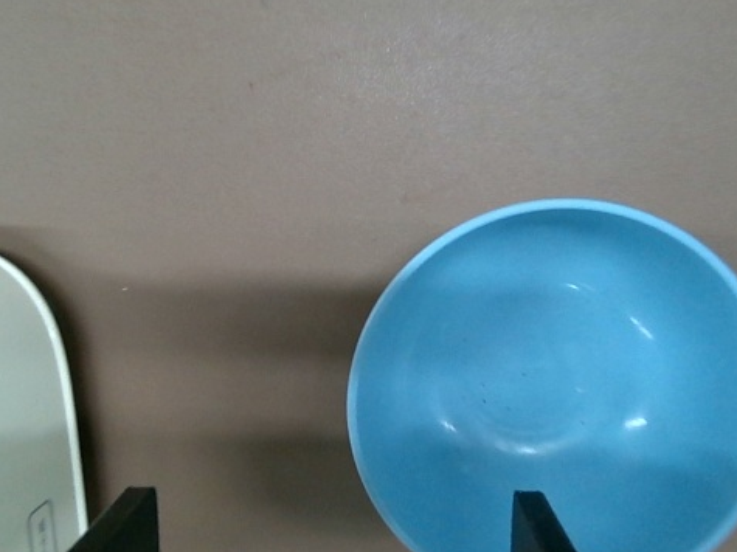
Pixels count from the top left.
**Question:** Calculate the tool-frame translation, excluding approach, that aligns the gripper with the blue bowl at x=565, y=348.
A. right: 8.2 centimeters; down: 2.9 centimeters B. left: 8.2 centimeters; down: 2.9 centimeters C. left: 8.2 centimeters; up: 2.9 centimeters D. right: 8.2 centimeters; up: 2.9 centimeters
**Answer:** D

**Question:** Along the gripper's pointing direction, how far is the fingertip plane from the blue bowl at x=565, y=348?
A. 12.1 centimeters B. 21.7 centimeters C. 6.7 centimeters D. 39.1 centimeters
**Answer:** C

